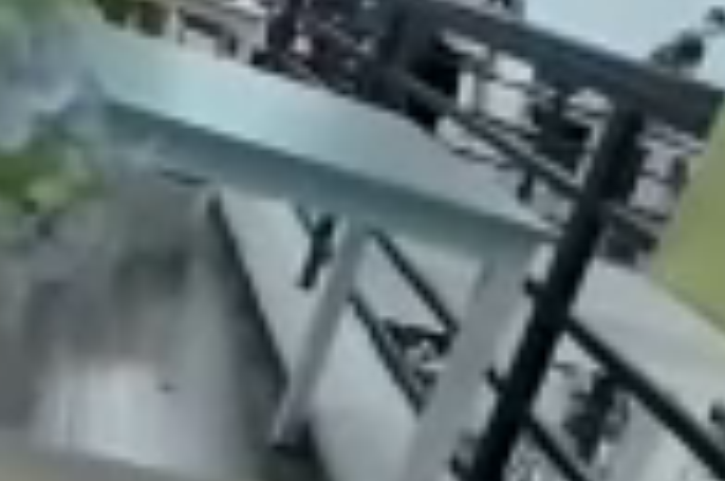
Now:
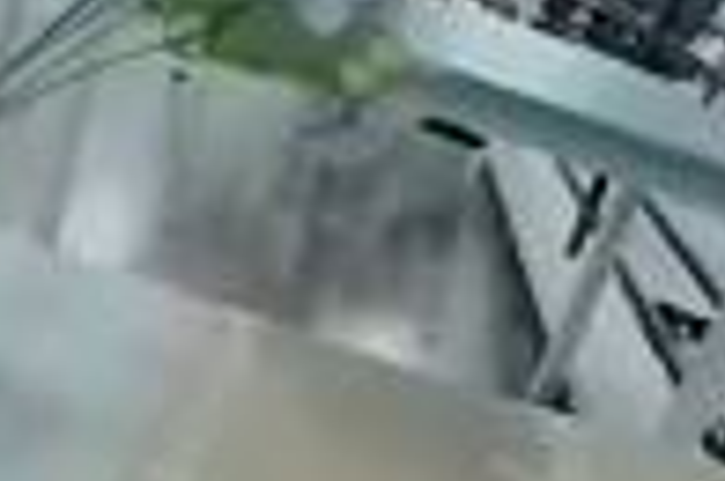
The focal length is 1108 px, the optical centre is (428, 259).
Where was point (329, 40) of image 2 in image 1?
[16, 156]
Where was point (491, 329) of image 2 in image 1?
[230, 368]
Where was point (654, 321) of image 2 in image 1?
[390, 345]
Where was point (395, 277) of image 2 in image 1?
[127, 322]
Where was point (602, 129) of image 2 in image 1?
[328, 171]
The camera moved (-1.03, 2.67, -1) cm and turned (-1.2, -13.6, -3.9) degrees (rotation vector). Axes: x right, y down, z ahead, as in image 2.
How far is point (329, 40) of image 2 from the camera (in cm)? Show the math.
Same point in image 1: (16, 156)
Lens distortion: too large to triangulate
Estimated depth ≈ 35.0 cm
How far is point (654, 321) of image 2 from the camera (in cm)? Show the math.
Same point in image 1: (390, 345)
Lens distortion: small
Corrected for the turn = (390, 345) rotated by (1.2, 13.6, 3.9) degrees = (651, 329)
Disparity in y = 329 − 321 = 8 px, too small to triangulate
Estimated depth ≈ 243.4 cm
